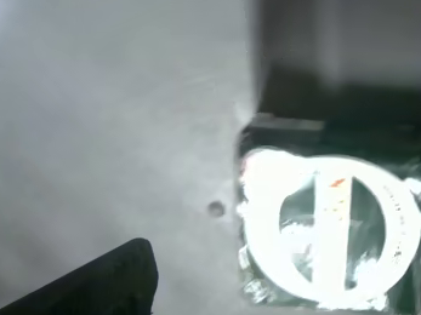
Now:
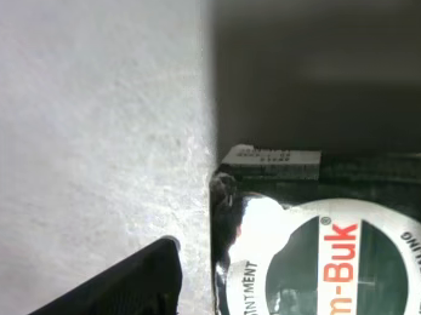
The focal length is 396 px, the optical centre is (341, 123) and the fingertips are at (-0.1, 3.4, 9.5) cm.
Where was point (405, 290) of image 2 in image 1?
[384, 231]
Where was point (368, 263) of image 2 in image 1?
[356, 208]
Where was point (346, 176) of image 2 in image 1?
[342, 139]
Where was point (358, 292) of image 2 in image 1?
[349, 230]
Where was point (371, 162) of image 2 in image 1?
[363, 130]
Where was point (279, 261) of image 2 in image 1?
[288, 202]
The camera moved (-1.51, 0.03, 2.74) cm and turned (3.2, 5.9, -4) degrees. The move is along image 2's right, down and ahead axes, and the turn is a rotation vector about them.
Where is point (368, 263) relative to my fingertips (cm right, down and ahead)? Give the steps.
Same point in image 1: (356, 208)
Lens distortion: small
With the camera's turn undone = (356, 208) rotated by (-3.2, -5.9, 4) degrees = (308, 231)
Disparity in x = 308 − 368 = -60 px
Pixels from centre = 308 − 341 = -33 px
Depth = (focal length × move right − pixels from centre × move ahead) ÷ disparity = (396 × (-1.51) − (-33) × 2.74) ÷ (-60) = (-597.96 − (-90.42)) ÷ (-60) = -507.54 ÷ (-60) = 8.5 cm
Right of the camera = (x − centre x) × depth ÷ focal length = (368 − 341) × 8.5 ÷ 396 = 0.6 cm
Down from the camera = (y − centre y) × depth ÷ focal length = (263 − 123) × 8.5 ÷ 396 = 3.0 cm
From the fingertips = (right, down, depth) − fingertips = (0.6, 3.0, 8.5) − (-0.1, 3.4, 9.5) = (0.7, -0.4, -1.0) cm
Would closing now pinch that exact spot? yes
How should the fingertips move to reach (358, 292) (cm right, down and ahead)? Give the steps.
Same point in image 1: (349, 230)
Lens distortion: small
With the camera's turn undone = (349, 230) rotated by (-3.2, -5.9, 4) degrees = (300, 253)
Disparity in x = 300 − 358 = -58 px
Pixels from centre = 300 − 341 = -41 px
Depth = (focal length × move right − pixels from centre × move ahead) ÷ disparity = (396 × (-1.51) − (-41) × 2.74) ÷ (-58) = (-597.96 − (-112.34)) ÷ (-58) = -485.62 ÷ (-58) = 8.4 cm
Right of the camera = (x − centre x) × depth ÷ focal length = (358 − 341) × 8.4 ÷ 396 = 0.4 cm
Down from the camera = (y − centre y) × depth ÷ focal length = (292 − 123) × 8.4 ÷ 396 = 3.6 cm
From the fingertips = (right, down, depth) − fingertips = (0.4, 3.6, 8.4) − (-0.1, 3.4, 9.5) = (0.5, 0.2, -1.1) cm
Would closing now pinch that exact spot? yes
